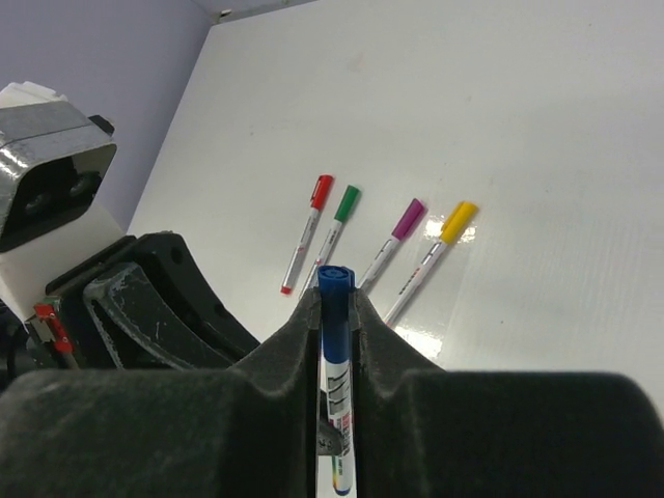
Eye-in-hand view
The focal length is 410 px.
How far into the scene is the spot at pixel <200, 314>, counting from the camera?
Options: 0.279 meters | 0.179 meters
0.179 meters
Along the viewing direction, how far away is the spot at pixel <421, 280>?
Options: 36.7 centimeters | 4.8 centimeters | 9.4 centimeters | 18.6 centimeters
36.7 centimeters
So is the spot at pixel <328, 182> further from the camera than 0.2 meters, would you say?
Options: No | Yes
Yes
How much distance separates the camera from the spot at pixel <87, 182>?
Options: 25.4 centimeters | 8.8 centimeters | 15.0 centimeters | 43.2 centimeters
15.0 centimeters
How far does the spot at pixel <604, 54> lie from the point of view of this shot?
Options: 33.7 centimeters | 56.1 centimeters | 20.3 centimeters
33.7 centimeters
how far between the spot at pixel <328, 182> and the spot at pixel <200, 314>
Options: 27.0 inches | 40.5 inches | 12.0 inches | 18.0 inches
12.0 inches
